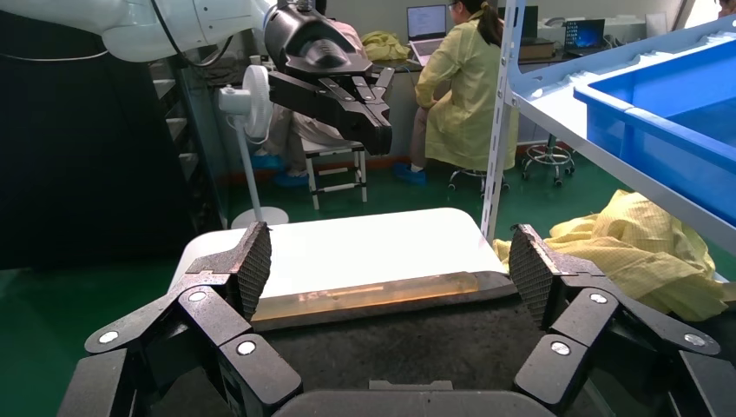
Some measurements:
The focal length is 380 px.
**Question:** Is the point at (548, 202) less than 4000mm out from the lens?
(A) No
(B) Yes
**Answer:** (B)

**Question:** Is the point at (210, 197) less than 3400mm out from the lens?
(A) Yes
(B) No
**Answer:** (A)

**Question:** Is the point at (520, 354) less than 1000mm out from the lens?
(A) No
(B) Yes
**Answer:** (B)

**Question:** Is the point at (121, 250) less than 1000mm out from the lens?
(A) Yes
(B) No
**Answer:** (B)

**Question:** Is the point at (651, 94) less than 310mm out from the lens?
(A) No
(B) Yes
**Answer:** (A)

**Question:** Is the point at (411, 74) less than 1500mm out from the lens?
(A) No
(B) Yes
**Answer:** (A)

